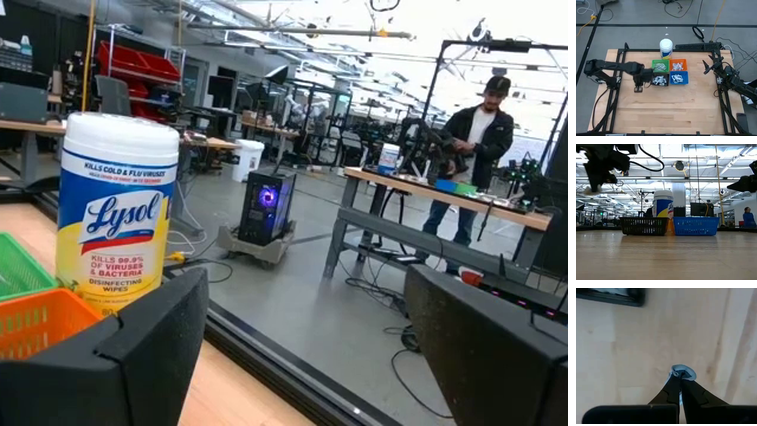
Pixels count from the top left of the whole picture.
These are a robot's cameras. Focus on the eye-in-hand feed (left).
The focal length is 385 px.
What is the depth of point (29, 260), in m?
0.40
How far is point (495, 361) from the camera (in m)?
0.07
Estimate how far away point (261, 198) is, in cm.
278.0
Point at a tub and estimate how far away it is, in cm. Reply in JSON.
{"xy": [118, 207], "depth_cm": 33.9}
